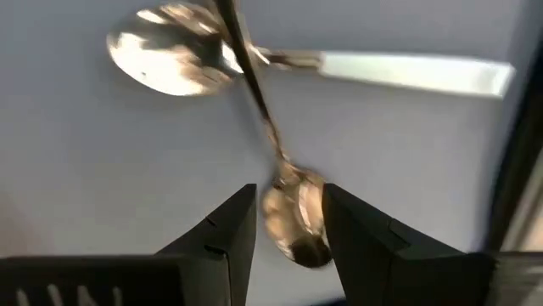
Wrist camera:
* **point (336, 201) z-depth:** 3.6 inches
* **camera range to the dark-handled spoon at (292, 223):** 5.4 inches
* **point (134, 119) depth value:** 4.2 inches
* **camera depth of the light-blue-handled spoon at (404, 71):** 4.6 inches
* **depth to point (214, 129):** 4.5 inches
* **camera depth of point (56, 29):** 3.5 inches
